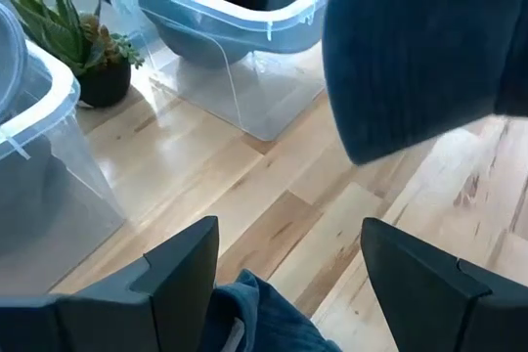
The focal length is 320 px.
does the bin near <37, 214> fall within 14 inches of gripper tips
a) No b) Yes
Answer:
b
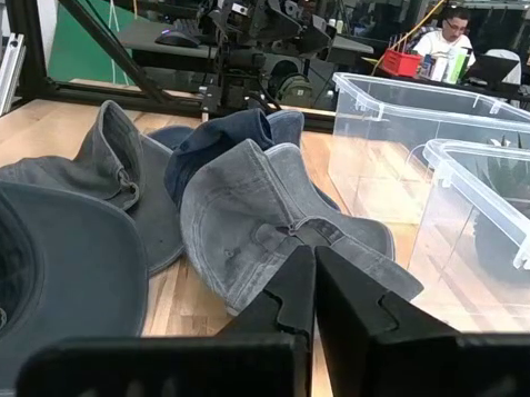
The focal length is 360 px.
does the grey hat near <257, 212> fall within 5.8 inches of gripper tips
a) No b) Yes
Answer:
a
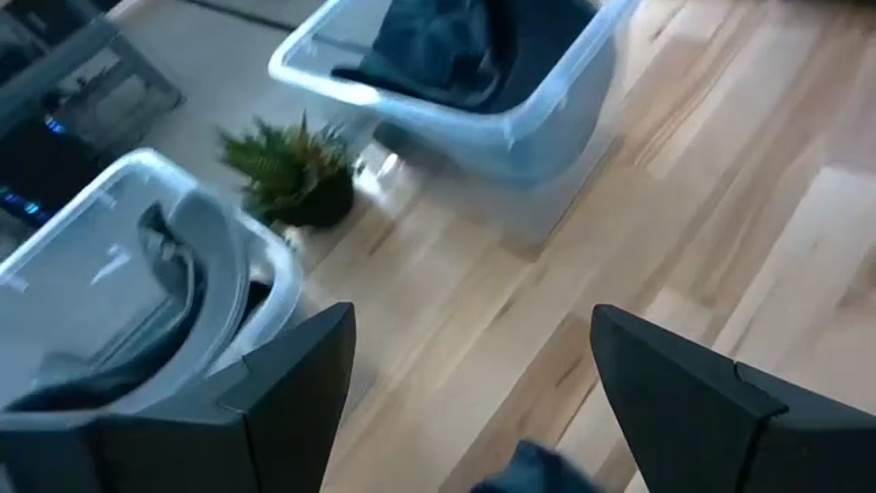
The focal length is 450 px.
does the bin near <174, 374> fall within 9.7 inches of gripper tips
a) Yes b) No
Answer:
a
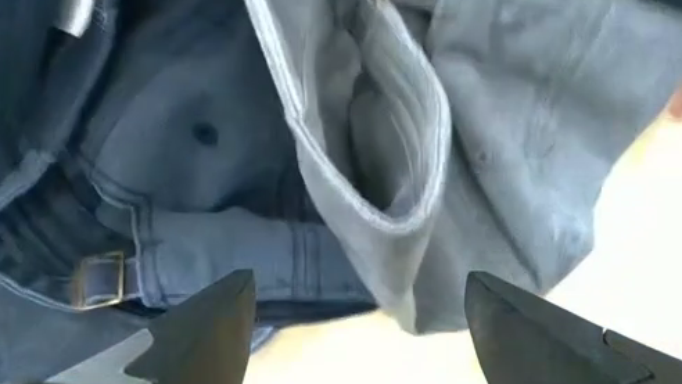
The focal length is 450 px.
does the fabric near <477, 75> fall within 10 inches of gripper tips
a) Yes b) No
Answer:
a
